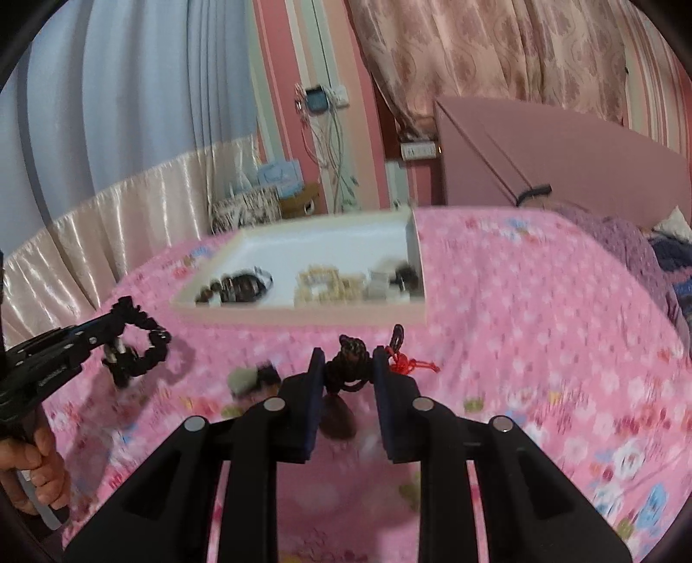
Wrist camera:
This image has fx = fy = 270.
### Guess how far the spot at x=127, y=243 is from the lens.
Somewhere near 51.2 cm.

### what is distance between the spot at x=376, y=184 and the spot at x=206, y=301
It comes to 92.3 cm.

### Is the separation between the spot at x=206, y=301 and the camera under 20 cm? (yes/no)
no

